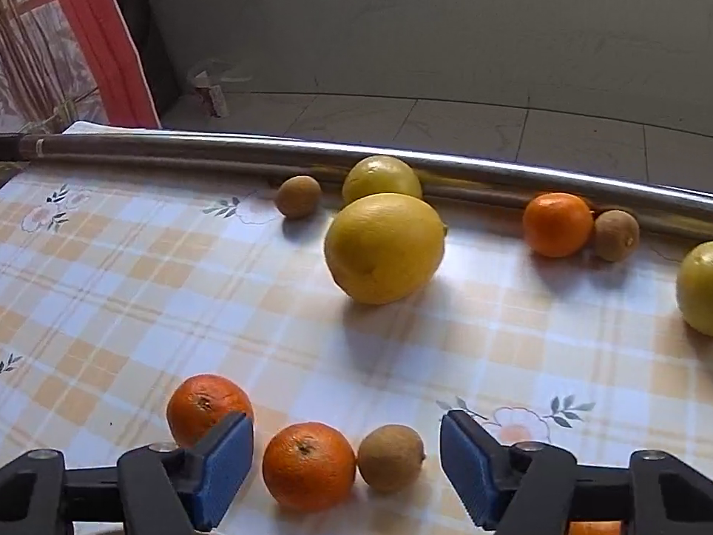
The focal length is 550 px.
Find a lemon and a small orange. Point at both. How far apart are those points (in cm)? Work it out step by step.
Lemon: at (385, 243), depth ≈ 26.0 cm
Small orange: at (308, 467), depth ≈ 20.5 cm
Gap across the image ≈ 9.6 cm
Depth gap = 26.0 - 20.5 = 5.5 cm
Straight-line distance = √(gap across the image² + depth gap²) = √(9.6² + 5.5²) = 11.1 cm
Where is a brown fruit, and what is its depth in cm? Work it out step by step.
Location: (393, 450)
Edges: (357, 458), (424, 458)
Span in pixels = 424 - 357 = 67 px
Physical span ≈ 2.7 cm
Depth = focal length · physical span / span in pixels = 550 · 2.7 / 67 = 22.2 cm
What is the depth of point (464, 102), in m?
1.37
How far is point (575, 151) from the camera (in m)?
1.16
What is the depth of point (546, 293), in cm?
27.8
